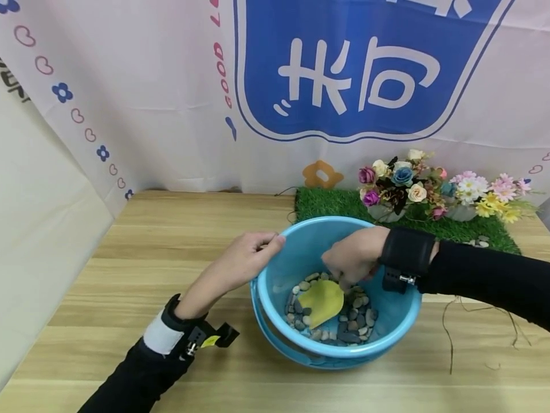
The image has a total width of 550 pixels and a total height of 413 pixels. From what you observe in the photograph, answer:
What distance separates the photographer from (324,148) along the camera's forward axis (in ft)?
1.861

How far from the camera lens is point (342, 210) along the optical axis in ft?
2.079

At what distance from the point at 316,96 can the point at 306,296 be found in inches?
15.36

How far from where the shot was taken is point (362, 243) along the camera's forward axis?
0.328m

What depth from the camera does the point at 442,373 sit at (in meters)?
0.402

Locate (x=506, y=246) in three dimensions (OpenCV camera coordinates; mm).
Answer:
(499, 97, 535)

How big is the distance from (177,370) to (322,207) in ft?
1.401

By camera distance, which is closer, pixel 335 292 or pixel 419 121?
pixel 335 292

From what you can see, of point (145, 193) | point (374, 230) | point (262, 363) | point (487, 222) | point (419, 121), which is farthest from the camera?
point (145, 193)

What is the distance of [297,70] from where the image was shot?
438 mm

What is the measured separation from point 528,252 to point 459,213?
16.5 centimetres

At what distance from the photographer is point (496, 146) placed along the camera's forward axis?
1.715ft

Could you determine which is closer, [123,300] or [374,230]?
[374,230]

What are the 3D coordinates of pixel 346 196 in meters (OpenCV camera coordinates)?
(0.177, -0.028, 0.662)

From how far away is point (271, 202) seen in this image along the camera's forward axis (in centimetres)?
69.1

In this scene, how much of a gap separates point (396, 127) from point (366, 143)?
70 millimetres

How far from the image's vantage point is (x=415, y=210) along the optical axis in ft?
2.043

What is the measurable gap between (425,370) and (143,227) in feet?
2.038

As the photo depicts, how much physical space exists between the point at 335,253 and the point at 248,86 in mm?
327

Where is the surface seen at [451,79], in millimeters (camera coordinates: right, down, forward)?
(294, -236, 426)

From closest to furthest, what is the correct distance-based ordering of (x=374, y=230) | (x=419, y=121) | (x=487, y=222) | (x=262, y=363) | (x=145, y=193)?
(x=374, y=230) < (x=262, y=363) < (x=419, y=121) < (x=487, y=222) < (x=145, y=193)

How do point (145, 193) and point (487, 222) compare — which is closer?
point (487, 222)

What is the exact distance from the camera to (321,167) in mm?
615
